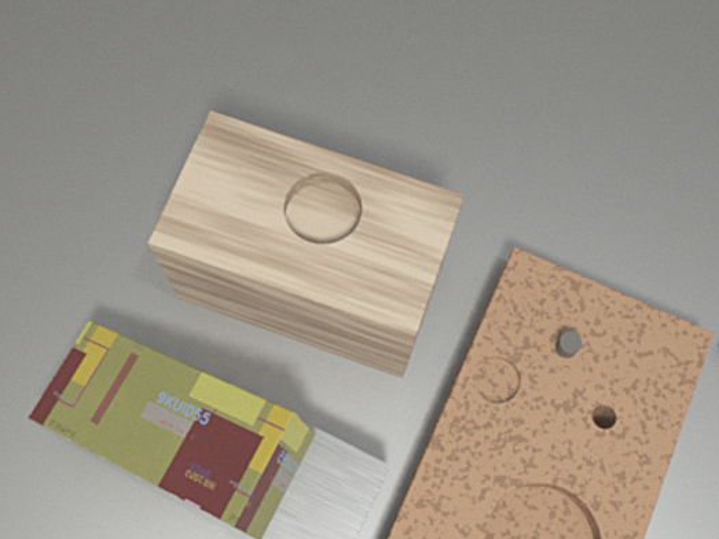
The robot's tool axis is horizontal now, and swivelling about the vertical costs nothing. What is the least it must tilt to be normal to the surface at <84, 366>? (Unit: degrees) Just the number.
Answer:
72
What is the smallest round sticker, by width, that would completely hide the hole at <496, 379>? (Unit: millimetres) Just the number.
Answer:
21
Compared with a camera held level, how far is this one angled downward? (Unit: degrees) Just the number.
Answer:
71
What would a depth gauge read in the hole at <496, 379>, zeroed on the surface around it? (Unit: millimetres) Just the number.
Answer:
3
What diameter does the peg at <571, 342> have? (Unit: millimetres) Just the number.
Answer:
10
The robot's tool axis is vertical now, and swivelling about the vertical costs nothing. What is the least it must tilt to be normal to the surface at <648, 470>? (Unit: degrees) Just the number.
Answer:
0
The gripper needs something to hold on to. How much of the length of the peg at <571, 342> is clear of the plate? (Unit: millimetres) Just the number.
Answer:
9
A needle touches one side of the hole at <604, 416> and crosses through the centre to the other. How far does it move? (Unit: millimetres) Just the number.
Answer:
11
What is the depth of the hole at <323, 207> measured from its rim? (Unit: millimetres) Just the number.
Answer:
10
